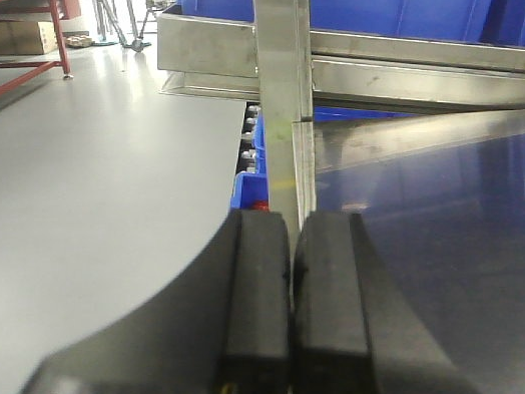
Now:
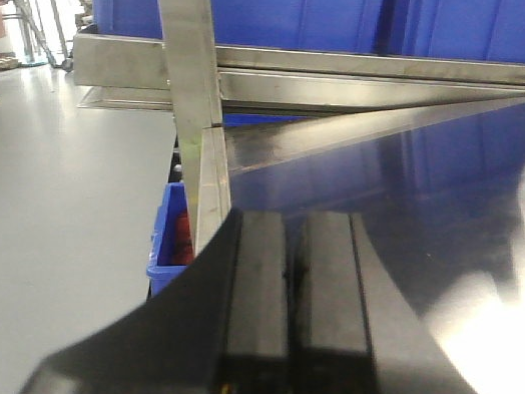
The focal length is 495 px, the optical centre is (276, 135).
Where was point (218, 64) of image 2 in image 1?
[312, 52]
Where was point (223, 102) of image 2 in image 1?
[315, 94]
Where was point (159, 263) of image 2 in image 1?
hidden
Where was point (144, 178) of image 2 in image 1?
[209, 162]
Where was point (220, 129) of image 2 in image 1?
[310, 124]
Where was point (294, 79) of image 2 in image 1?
[394, 70]
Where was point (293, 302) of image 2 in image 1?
on the gripper
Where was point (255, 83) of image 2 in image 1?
[352, 74]
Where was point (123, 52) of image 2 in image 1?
[209, 36]
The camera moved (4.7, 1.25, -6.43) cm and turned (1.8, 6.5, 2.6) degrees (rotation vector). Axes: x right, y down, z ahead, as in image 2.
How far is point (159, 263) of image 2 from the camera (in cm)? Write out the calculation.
In image 1: hidden, so can't triangulate
Depth by eye ≈ 85.4 cm
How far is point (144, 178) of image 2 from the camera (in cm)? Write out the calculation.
In image 1: (209, 162)
Lens distortion: small
Corrected for the turn = (209, 162) rotated by (-1.8, -6.5, -2.6) degrees = (152, 183)
Parallax in x = 152 − 144 = 8 px, too small to triangulate
Depth by eye ≈ 217.2 cm
